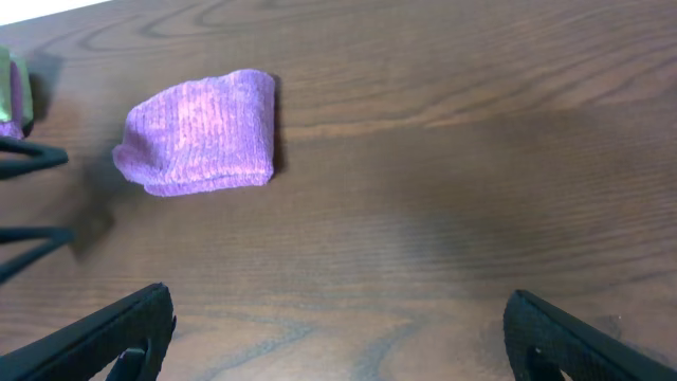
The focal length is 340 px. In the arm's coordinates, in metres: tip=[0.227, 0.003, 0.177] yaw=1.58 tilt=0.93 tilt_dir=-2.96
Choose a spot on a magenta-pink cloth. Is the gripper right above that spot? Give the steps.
Magenta-pink cloth: pixel (196, 147)
Spot straight below the gripper: (391, 348)
Error right in the picture ≈ -0.175 m
Error up in the picture ≈ 0.178 m
Picture right, in the arm's axes = (cos(yaw), sin(yaw)) = (cos(1.58), sin(1.58)) = (-0.009, 1.000)
Picture up, in the arm's axes = (-sin(yaw), cos(yaw)) = (-1.000, -0.009)
Move = error right × picture right + error up × picture up = -0.175 × (-0.009, 1.000) + 0.178 × (-1.000, -0.009) = (-0.176, -0.177) m
New position = tip + move = (0.227, 0.003) + (-0.176, -0.177) = (0.051, -0.174) m
Length of the move = √((-0.176)² + (-0.177)²) = 0.250 m
Lined up (within 0.02 m)? 0.250 ≥ 0.02, so no
